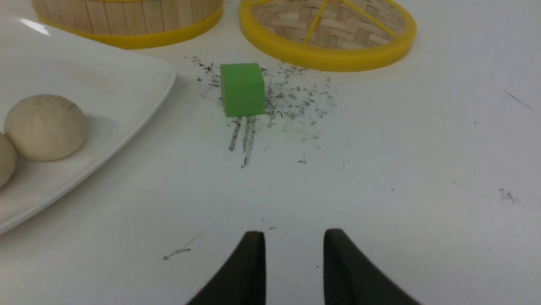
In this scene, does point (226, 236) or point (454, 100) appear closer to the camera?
point (226, 236)

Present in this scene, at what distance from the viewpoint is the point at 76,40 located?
0.384 metres

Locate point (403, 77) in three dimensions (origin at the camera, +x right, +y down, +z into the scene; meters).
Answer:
(0.135, -0.088, 0.415)

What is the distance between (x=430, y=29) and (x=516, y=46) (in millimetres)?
107

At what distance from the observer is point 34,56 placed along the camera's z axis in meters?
0.383

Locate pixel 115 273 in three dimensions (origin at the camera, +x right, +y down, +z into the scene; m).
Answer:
(-0.097, 0.067, 0.228)

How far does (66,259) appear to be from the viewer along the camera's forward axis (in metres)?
0.233

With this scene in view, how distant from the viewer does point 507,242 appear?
26.4 cm

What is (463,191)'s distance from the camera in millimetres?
296

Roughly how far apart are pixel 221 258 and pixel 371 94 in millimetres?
234

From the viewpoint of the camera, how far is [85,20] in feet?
1.297

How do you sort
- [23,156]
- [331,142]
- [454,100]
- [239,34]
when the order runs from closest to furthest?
1. [23,156]
2. [331,142]
3. [454,100]
4. [239,34]

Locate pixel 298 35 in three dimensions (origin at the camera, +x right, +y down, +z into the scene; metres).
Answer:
(0.021, -0.136, 0.423)

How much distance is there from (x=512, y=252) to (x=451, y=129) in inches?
5.15

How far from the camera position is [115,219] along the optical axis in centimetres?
25.7

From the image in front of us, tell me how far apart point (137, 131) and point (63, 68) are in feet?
0.465

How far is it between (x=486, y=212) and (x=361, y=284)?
0.241 m

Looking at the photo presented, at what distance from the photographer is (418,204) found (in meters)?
0.284

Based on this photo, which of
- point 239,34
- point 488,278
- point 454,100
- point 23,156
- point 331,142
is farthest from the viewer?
point 239,34

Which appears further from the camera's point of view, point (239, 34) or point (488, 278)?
point (239, 34)

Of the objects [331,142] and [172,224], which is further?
[331,142]

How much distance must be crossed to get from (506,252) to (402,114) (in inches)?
6.09

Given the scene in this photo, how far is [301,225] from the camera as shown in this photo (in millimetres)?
263
